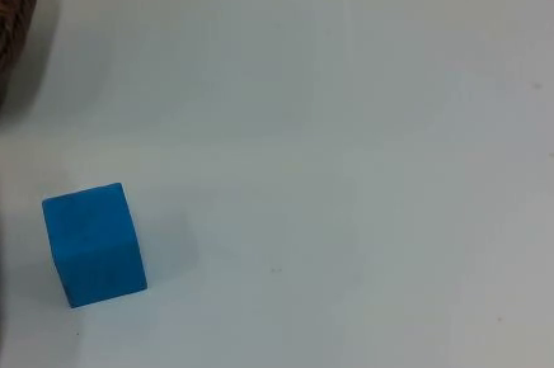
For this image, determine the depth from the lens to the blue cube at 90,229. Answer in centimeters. Approximately 44.9 centimeters
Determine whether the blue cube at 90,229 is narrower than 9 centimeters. Yes
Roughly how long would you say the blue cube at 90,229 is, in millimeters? Approximately 67 millimeters
